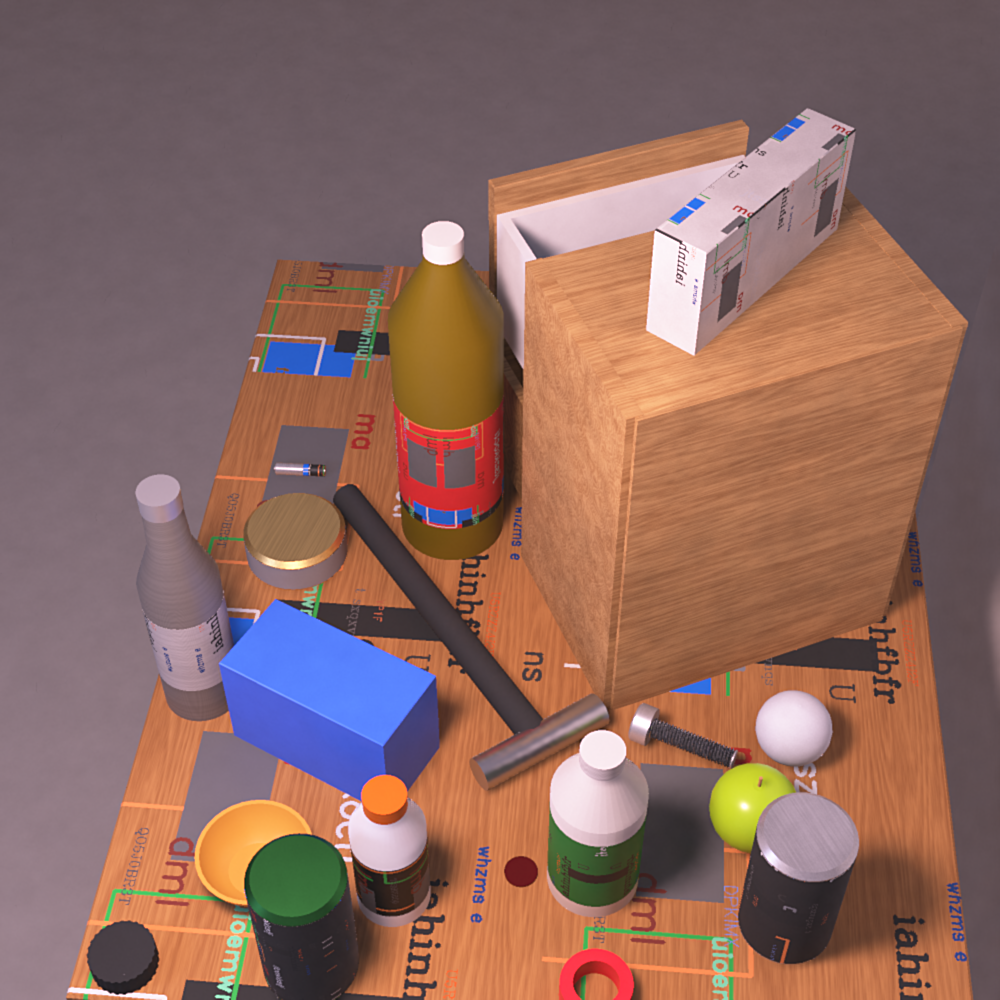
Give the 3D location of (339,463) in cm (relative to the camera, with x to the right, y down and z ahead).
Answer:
(-14.4, -3.3, 143.8)

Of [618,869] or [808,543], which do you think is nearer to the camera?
[618,869]

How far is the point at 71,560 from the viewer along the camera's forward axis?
244.8cm

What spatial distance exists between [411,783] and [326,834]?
0.242 ft

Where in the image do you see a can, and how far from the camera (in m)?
[797, 877], 1.024 m

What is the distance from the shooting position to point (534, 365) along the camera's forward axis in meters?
1.177

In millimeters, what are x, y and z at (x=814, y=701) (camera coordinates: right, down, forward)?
(234, 150, 1197)

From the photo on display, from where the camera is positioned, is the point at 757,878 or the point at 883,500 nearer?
the point at 757,878

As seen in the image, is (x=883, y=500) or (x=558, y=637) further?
(x=558, y=637)

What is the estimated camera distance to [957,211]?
3034mm

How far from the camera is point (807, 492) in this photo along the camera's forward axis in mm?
1149

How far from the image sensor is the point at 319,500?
135.9cm

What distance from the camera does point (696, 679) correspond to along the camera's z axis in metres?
1.270

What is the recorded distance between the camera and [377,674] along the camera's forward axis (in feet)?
3.819

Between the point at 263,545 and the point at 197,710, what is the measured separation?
15.7 centimetres

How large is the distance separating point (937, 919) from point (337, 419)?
68.1 centimetres

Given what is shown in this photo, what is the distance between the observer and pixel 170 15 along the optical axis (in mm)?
3508

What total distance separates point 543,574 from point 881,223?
75.47 inches
